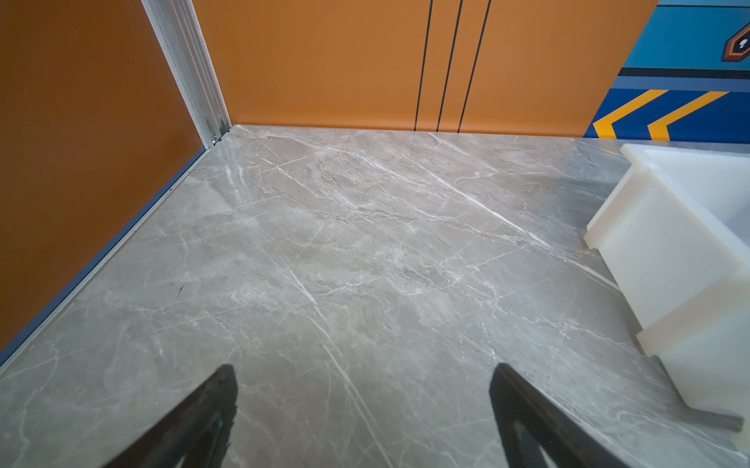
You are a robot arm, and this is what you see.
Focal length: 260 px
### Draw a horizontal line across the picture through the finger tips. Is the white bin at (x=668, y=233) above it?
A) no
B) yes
B)

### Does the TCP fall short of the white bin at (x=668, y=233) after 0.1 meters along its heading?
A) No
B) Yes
A)

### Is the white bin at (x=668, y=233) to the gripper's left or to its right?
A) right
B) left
A)

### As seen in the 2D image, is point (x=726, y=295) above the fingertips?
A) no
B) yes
B)

